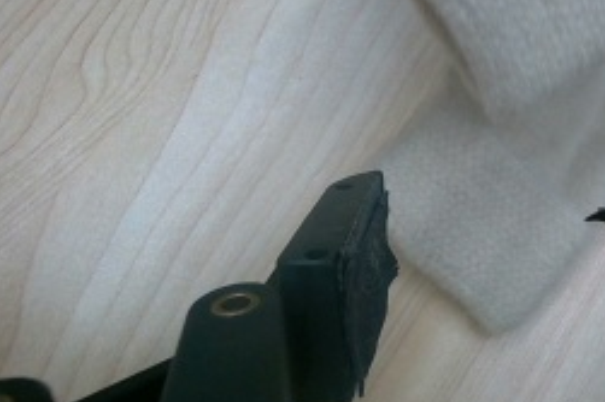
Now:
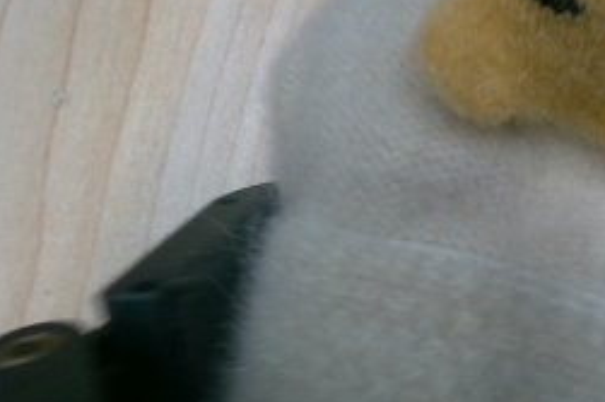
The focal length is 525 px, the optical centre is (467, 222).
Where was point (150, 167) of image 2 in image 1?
[366, 40]
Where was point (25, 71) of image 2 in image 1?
out of view
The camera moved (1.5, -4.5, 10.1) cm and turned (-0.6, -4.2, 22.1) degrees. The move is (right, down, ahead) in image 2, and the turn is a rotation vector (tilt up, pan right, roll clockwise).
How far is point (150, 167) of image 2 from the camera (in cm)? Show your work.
In image 1: (366, 40)
Lens distortion: small
Corrected for the turn = (366, 40) rotated by (0.6, 4.2, -22.1) degrees = (343, 80)
Parallax in x = 343 - 150 = 193 px
Pixels from centre = 343 - 467 = -124 px
Depth = (focal length × move right - pixels from centre × move ahead) / parallax = (525 × 1.5 - (-124) × 10.1) / 193 = (787.5 - (-1252.4)) / 193 = 2039.9 / 193 = 10.6 cm
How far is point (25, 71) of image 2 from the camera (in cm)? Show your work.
In image 1: out of view, so can't triangulate
Depth by eye ≈ 11.0 cm
